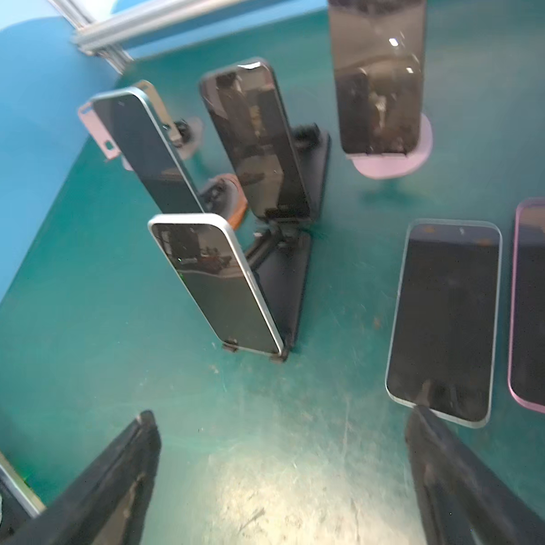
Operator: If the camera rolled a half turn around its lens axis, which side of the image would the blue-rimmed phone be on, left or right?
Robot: left
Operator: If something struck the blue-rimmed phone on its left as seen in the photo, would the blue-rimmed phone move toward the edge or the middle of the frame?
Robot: the edge
